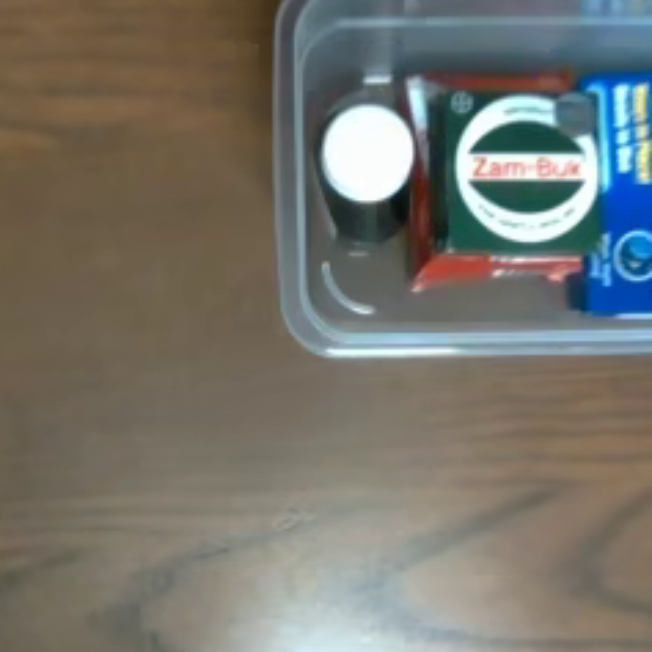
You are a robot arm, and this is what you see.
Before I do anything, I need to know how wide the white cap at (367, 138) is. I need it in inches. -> 1.2 in
